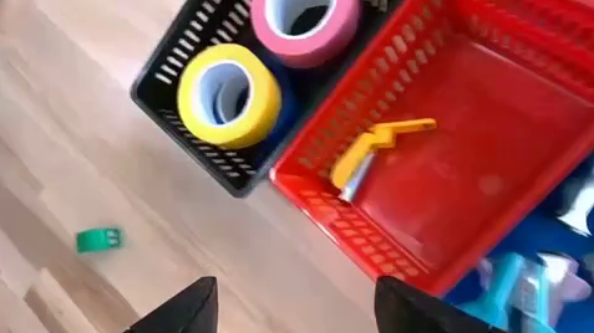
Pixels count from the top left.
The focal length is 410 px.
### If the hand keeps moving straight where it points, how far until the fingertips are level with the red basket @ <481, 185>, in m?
0.130

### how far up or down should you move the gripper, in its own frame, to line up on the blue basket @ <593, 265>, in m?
0.036 down

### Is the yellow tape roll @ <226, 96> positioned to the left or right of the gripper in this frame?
left

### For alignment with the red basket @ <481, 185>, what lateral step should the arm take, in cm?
11.5 right

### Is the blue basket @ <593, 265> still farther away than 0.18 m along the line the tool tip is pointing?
nope

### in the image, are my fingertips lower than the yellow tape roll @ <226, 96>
yep

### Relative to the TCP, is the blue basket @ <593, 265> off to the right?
yep

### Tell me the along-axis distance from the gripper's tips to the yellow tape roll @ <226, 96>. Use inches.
7.5

